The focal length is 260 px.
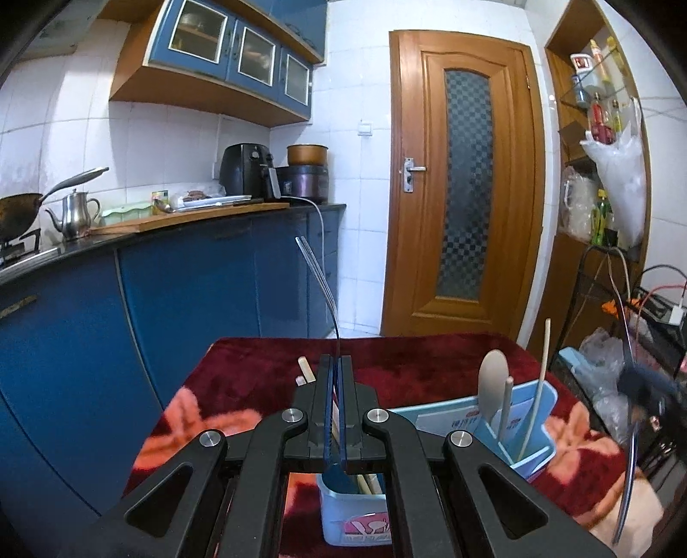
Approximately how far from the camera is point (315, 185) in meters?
1.274

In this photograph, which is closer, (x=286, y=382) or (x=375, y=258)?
(x=286, y=382)

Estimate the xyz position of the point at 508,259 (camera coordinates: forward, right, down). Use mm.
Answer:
(1196, 908, -184)

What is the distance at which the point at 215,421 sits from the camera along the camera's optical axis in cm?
25.5

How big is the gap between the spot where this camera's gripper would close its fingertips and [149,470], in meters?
0.239

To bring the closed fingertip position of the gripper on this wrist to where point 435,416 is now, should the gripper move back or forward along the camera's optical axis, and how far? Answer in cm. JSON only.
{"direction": "forward", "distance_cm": 3.0}

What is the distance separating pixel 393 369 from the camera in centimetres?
36.9

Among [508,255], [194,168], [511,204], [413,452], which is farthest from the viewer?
[508,255]

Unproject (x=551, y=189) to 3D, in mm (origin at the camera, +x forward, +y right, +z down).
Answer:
(982, 1135, -555)

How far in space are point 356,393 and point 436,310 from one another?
1416 mm

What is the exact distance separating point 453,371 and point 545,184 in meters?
1.320

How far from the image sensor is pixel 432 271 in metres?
1.338

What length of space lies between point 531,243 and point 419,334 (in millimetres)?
830

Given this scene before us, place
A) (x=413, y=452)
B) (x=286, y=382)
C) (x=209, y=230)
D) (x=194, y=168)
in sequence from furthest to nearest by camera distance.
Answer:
1. (x=194, y=168)
2. (x=209, y=230)
3. (x=286, y=382)
4. (x=413, y=452)

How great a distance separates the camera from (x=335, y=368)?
0.379 ft

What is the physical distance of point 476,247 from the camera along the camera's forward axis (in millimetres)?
1239

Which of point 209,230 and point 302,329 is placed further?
point 302,329

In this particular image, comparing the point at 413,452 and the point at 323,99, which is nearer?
the point at 413,452

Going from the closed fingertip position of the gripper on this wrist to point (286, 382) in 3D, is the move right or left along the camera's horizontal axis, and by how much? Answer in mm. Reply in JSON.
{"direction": "left", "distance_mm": 68}

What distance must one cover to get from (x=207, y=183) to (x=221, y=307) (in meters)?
0.758

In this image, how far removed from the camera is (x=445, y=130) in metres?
1.063

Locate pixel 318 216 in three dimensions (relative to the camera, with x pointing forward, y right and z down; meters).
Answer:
(1.234, -0.092, -0.369)

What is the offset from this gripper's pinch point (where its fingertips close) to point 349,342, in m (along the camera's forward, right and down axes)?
(0.307, 0.020, 0.046)

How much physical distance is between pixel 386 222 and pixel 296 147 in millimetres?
635

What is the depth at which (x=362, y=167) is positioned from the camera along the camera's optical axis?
4.421 ft

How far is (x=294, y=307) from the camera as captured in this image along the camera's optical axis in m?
1.164

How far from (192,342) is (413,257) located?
110.2 cm
